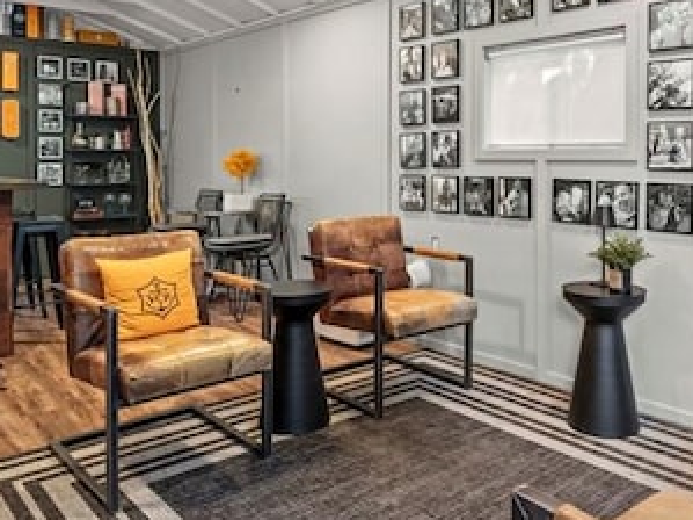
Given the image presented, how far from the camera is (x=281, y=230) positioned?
613cm

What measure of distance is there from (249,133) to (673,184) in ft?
14.1

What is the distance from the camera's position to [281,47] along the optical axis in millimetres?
6003

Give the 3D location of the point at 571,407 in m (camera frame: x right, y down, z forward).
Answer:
(1.12, 0.72, 3.44)

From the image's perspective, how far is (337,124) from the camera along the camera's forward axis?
546 centimetres

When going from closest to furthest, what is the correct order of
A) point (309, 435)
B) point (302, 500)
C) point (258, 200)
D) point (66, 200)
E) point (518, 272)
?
point (302, 500) < point (309, 435) < point (518, 272) < point (258, 200) < point (66, 200)

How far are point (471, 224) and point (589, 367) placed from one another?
4.59ft

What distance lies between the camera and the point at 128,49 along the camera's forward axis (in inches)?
316

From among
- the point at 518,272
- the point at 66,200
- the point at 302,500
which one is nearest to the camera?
the point at 302,500

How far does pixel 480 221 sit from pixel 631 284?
3.98 ft

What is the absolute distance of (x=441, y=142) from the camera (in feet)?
14.9

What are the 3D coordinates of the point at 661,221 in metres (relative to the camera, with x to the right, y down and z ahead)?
(1.60, -0.19, 3.36)

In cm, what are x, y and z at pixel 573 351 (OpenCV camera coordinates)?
(130, 51, 391)

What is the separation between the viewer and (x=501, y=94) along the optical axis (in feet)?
13.8

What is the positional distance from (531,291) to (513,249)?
277mm

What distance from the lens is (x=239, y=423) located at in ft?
12.0

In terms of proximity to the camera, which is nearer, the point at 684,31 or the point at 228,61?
the point at 684,31

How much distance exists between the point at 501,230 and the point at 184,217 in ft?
11.9

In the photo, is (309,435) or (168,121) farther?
(168,121)

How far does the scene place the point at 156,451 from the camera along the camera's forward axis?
3.36m

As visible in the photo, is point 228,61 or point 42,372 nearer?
point 42,372

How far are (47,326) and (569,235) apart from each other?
13.3 feet

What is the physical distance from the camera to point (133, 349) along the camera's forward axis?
305cm
